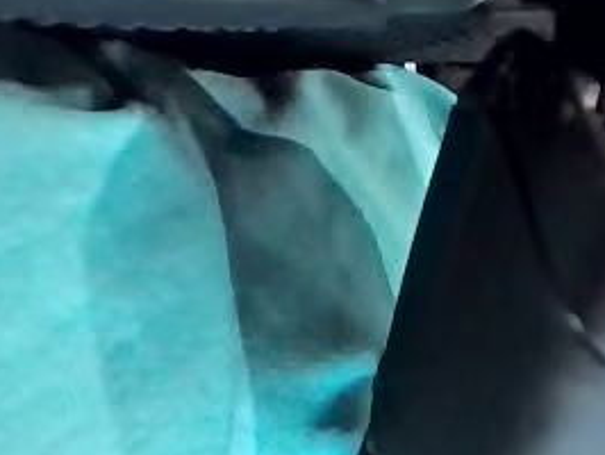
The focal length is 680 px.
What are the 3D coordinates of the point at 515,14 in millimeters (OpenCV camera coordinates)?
(21, -21, 66)

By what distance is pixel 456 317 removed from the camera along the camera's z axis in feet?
0.22

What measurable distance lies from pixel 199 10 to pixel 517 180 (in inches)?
1.28

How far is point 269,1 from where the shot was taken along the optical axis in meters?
0.06

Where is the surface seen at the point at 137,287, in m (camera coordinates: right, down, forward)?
(-0.019, 0.007, 0.078)

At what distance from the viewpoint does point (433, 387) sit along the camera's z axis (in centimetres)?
7.1

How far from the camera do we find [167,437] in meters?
0.08

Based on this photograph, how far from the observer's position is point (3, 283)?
7.3 centimetres

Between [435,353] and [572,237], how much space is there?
0.077 feet

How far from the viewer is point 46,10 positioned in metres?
0.06

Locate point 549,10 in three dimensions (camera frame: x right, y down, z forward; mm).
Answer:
(23, -20, 62)

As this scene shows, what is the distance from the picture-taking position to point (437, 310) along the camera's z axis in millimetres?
71

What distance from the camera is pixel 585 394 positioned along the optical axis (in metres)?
0.05

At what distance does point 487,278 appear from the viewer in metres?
0.06

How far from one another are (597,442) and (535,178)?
21 mm
